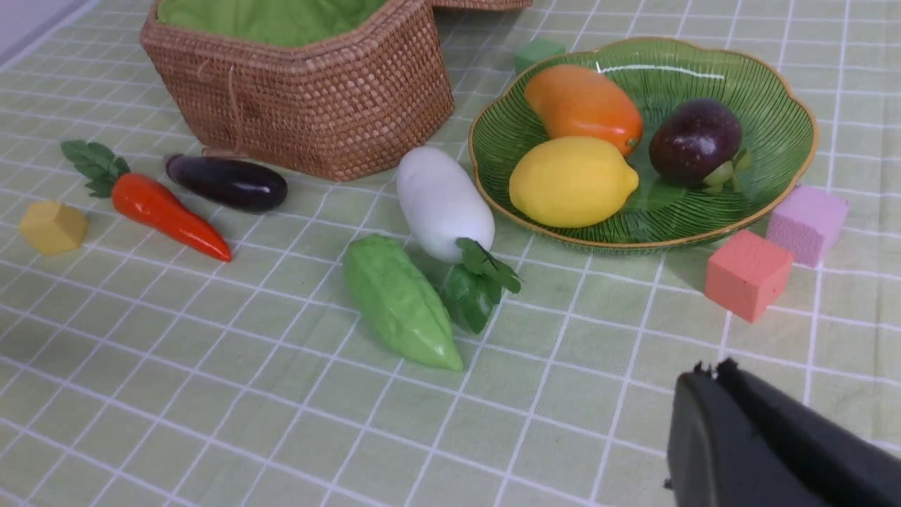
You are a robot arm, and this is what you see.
<question>To carry the cucumber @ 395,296 over to the dark purple fruit @ 242,185, should the arm head toward the right side of the frame? Return JSON.</question>
<answer>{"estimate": "no"}</answer>
<question>Which way should the carrot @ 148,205 slide to reach the nearer side edge of the photo, right or left? Return JSON.</question>
<answer>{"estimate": "left"}</answer>
<question>For a person standing opposite the camera and facing it, which side of the cucumber is the carrot on from their point of view, left or right? Return JSON.</question>
<answer>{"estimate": "right"}</answer>
<question>If the column index for the dark purple fruit @ 242,185 were accidentally copied from the lemon, would it be too small or too large, with columns numbered left to right? Return JSON.</question>
<answer>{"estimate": "too large"}</answer>
